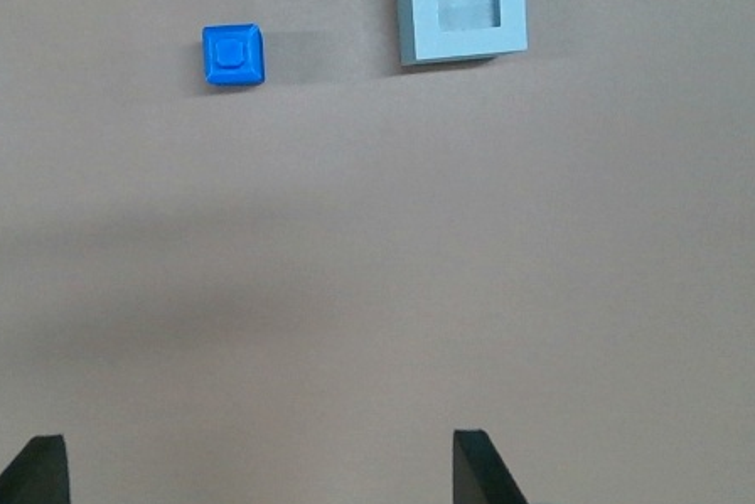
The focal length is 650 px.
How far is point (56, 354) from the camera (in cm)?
62.8
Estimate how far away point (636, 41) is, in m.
0.59
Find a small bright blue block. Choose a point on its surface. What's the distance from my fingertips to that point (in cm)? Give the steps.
Where the fingertips would meet: pixel (266, 428), depth ≈ 15.5 cm
Small bright blue block: pixel (230, 48), depth ≈ 52.0 cm
Forward = object depth − fingertip depth = 52.0 − 15.5 = 36.5 cm
Right of the fingertips ≈ -5.2 cm
Down from the fingertips ≈ -17.9 cm
Distance = √(forward² + right² + down²) = √(36.5² + (-5.2)² + (-17.9)²) = 41.0 cm
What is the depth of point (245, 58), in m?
0.53
